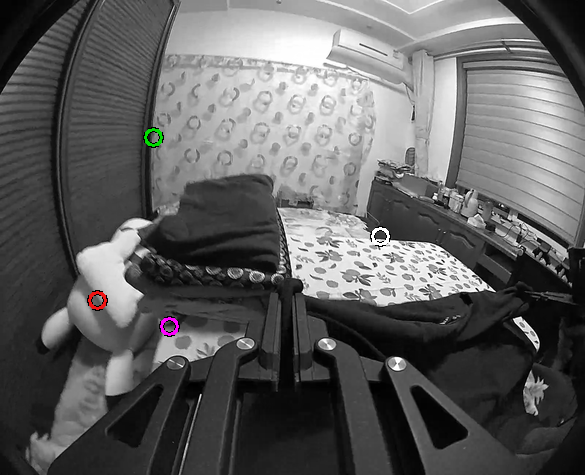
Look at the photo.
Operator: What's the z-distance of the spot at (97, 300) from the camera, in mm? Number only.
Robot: 280
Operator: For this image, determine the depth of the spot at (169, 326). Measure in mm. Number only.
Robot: 222
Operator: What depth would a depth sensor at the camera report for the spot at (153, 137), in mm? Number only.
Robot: 1614
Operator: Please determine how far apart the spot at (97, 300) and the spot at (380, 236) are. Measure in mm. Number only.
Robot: 1367
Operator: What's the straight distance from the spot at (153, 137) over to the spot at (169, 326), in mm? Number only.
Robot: 2088
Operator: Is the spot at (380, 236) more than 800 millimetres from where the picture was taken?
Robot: Yes.
